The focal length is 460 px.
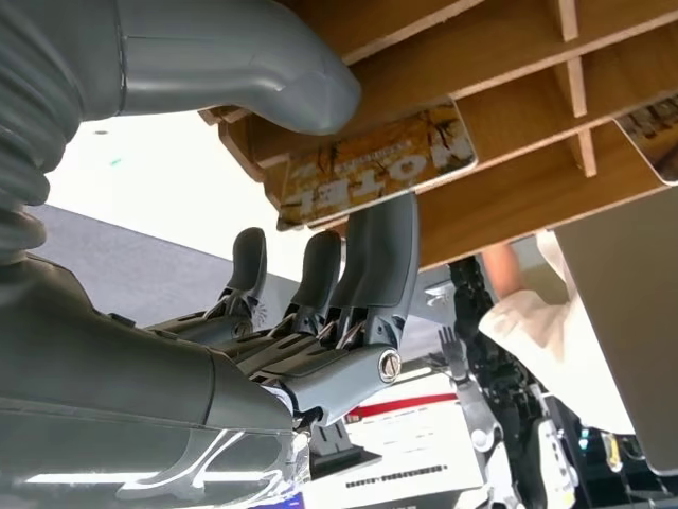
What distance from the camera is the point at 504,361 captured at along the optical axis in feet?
6.493

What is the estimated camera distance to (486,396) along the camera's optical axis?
6.059 ft

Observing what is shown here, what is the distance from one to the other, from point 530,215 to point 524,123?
1.44 inches

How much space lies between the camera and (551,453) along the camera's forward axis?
1815 mm

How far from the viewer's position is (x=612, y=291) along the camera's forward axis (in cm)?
26.5

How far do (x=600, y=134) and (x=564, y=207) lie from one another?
3.1 cm

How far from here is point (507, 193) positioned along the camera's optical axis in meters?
0.178

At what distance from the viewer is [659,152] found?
124 mm

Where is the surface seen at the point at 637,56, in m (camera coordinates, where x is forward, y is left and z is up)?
(0.141, -0.095, 0.063)

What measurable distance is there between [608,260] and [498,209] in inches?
5.63

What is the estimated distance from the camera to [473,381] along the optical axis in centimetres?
186.3

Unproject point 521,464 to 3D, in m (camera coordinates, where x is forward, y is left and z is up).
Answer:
(1.748, -0.718, -0.826)

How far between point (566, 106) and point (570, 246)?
17.0cm

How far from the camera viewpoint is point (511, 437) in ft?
5.869

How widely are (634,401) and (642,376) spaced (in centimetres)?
1.4

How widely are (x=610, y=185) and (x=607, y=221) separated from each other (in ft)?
0.480

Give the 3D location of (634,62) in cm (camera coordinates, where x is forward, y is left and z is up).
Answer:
(14.1, -9.4, 6.1)

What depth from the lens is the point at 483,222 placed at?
17.9 cm
